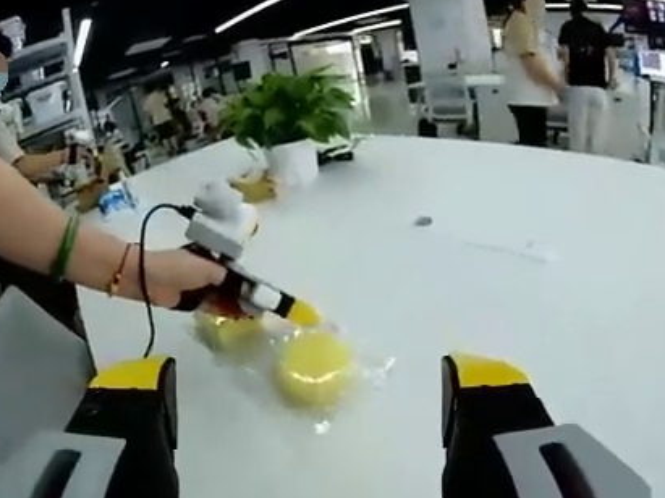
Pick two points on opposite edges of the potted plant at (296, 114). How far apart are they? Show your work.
True size ≈ 28.8 cm
Endpoints: (264, 148), (337, 74)
Size in the image = √((337 − 264)² + (148 − 74)²) = 104 px
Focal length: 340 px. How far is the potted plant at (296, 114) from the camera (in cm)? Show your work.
Distance = focal length × true size ÷ size in the image = 340 × 28.8 ÷ 104 = 94.2 cm
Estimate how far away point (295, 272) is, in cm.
56.0
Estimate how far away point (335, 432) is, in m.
0.28
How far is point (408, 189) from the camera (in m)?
0.79
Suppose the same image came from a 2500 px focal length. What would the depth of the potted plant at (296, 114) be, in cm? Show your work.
Distance = focal length × true size ÷ size in the image = 2500 × 28.8 ÷ 104 = 692.3 cm
